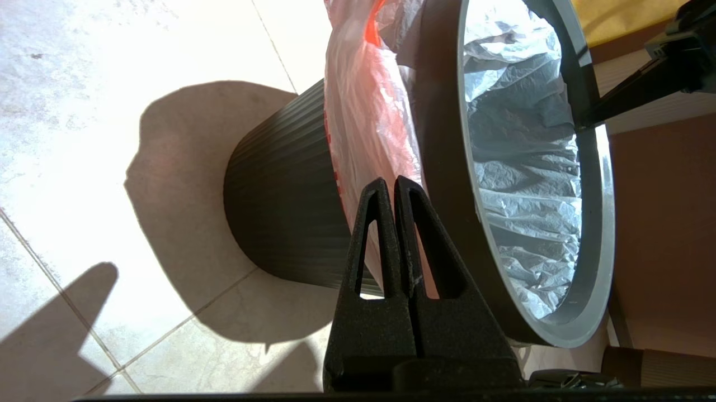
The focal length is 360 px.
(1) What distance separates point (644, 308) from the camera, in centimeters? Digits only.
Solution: 110.5
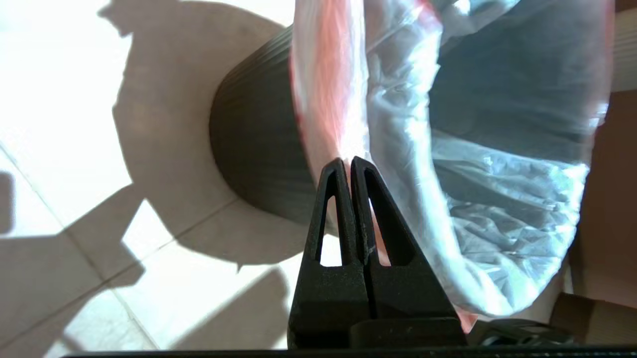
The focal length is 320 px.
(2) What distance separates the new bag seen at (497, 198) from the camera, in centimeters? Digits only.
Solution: 27.2
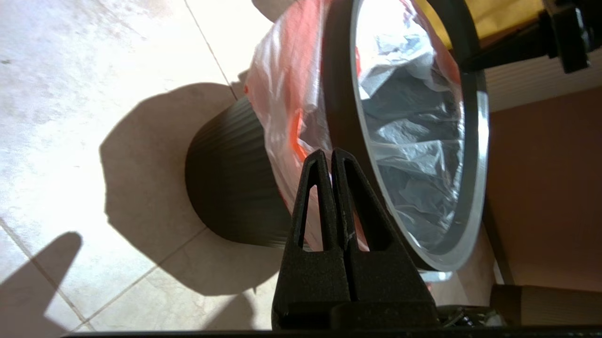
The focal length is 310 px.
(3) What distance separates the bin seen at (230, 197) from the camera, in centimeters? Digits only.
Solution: 32.9
